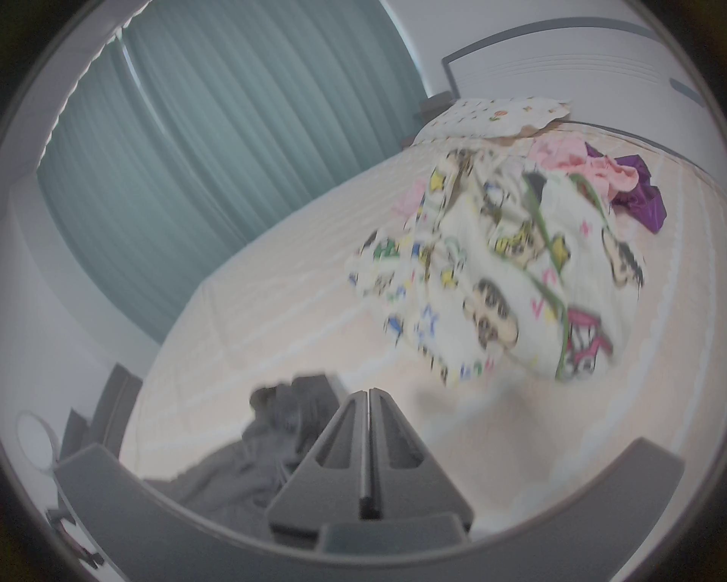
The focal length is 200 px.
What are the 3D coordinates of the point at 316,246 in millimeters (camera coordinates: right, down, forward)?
(-108, -105, 449)

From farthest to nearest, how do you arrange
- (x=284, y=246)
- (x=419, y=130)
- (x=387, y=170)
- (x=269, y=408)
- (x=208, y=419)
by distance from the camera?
(x=419, y=130) → (x=387, y=170) → (x=284, y=246) → (x=208, y=419) → (x=269, y=408)

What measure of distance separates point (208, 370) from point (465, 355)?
1.408 feet

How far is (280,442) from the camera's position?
136 millimetres

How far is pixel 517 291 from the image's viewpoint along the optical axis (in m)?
0.11

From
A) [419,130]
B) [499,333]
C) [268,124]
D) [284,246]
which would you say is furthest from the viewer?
[419,130]

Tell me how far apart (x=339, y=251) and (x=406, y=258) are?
0.19 m

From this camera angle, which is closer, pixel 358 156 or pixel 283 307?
pixel 283 307

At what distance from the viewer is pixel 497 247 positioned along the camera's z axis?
0.13 m

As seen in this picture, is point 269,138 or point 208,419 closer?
point 208,419

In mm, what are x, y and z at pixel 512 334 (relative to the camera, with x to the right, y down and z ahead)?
(103, 30, 114)

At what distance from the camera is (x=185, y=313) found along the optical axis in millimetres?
778

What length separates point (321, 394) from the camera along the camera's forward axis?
14.3 centimetres

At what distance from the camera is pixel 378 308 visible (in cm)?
20.1

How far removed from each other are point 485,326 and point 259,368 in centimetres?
27.6

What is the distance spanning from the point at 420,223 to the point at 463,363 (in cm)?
14.7

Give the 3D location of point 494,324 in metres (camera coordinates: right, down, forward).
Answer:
(0.097, 0.024, 0.127)

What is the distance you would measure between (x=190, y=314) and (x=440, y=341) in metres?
0.99

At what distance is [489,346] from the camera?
0.416 ft

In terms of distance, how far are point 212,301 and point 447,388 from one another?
0.77 m

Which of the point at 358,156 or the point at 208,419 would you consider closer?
the point at 208,419

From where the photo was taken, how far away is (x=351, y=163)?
4.017 ft

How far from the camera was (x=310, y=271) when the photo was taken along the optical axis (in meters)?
0.37
